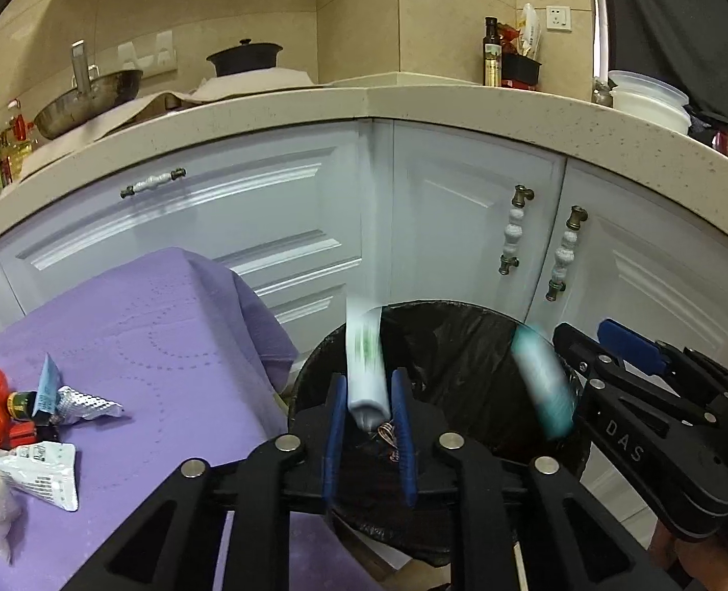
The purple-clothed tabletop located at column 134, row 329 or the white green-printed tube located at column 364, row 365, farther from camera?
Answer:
The purple-clothed tabletop is further.
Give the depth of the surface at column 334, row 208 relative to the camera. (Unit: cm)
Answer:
Somewhere near 61 cm.
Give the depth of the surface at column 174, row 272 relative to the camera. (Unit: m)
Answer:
The camera is 0.29 m from the surface at column 174, row 272.
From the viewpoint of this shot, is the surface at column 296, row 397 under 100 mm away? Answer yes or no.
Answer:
No
